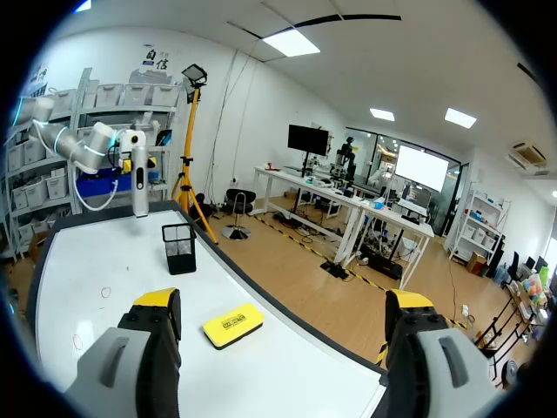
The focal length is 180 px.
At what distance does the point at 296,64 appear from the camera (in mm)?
2473

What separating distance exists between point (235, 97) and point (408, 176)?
8.873 feet

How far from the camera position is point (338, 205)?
147.74 inches

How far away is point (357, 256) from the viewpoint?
216.8cm

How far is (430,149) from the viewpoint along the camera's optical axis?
382.8cm

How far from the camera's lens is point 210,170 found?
2.62 meters

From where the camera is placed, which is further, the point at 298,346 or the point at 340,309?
the point at 340,309

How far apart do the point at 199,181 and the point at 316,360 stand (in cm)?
276.3

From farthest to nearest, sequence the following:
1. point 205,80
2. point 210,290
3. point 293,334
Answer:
point 205,80 > point 210,290 > point 293,334

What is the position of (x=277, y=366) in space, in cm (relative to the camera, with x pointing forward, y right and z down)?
(22.3, -1.0, 25.0)

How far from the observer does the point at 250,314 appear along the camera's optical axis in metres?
0.29

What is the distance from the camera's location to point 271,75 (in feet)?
8.93

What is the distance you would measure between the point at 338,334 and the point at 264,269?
910mm

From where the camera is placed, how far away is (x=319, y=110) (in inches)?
159.52

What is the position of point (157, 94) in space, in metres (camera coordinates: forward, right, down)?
(1.222, -1.270, -1.195)

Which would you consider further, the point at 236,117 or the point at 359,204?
the point at 236,117

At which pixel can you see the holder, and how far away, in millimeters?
(180,248), 368 millimeters

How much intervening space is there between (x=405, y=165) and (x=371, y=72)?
182.1 centimetres

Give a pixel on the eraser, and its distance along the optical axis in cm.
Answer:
(233, 325), 26.3 cm
